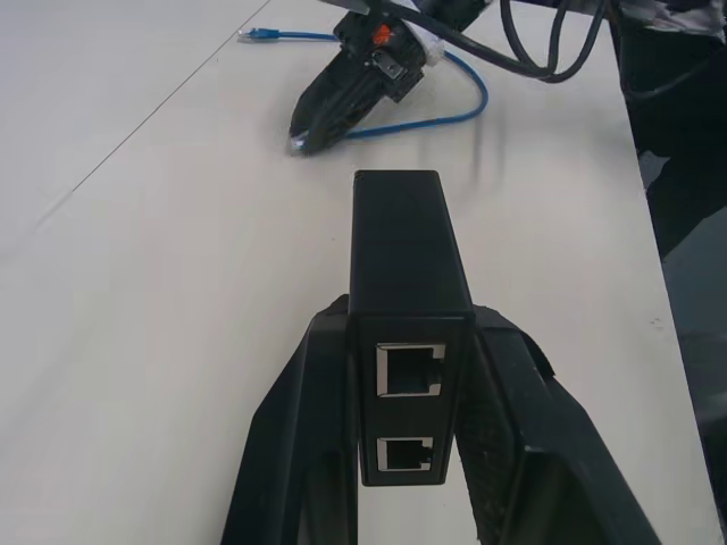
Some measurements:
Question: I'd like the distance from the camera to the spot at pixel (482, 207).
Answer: 29.4 centimeters

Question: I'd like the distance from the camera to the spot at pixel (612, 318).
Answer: 24.6 centimeters

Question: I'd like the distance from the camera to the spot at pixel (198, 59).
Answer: 37.3 centimeters

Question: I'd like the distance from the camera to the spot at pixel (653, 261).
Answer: 27.7 centimeters

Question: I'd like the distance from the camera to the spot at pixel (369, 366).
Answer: 7.7 centimeters

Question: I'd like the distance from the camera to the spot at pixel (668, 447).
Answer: 20.2 centimeters

